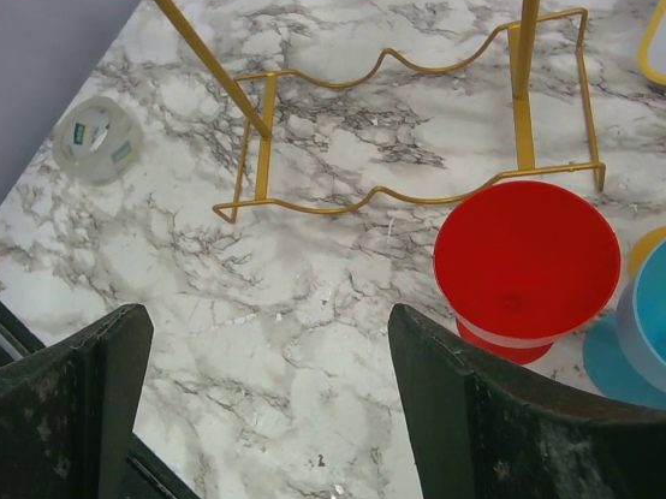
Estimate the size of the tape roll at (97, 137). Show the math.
Actual size ~ 10.8 cm
Opposite edges: (67, 172), (127, 113)
Size in pixels = sqrt((127 - 67)**2 + (172 - 113)**2) = 84 px
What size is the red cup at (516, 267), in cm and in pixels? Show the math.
Actual size ~ 8.4 cm
Opposite edges: (455, 313), (595, 209)
Size in pixels = sqrt((595 - 455)**2 + (313 - 209)**2) = 174 px
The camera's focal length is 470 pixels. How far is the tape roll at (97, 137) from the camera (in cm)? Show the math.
Distance from the camera = focal length * actual size / size in pixels = 470 * 10.8 / 84 = 60.4 cm
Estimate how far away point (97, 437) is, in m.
0.11
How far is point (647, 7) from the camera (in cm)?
42.0
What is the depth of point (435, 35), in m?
0.49
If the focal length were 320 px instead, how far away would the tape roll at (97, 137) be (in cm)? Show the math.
Distance from the camera = focal length * actual size / size in pixels = 320 * 10.8 / 84 = 41.1 cm
